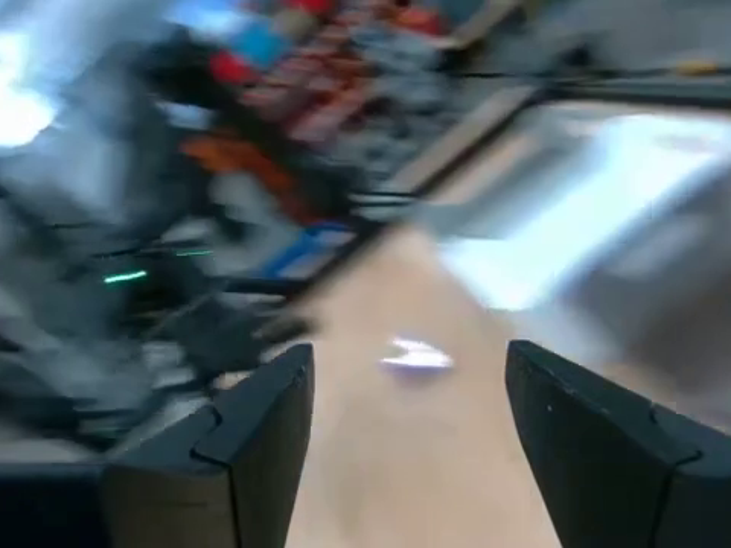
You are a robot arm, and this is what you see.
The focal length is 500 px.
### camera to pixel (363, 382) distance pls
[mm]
The estimated depth of pixel (363, 382) from the camera is 522 millimeters.

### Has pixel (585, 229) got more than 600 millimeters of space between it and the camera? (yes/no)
No

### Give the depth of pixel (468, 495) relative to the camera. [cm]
The estimated depth of pixel (468, 495) from the camera is 34.0 centimeters.

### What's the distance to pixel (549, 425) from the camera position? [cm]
The camera is separated from pixel (549, 425) by 8.6 centimeters.

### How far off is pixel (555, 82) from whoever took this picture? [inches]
Seen from the camera, pixel (555, 82) lies at a depth of 29.0 inches.

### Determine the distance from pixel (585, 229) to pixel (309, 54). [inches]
The real-world distance between pixel (585, 229) and pixel (309, 54) is approximately 84.7 inches.

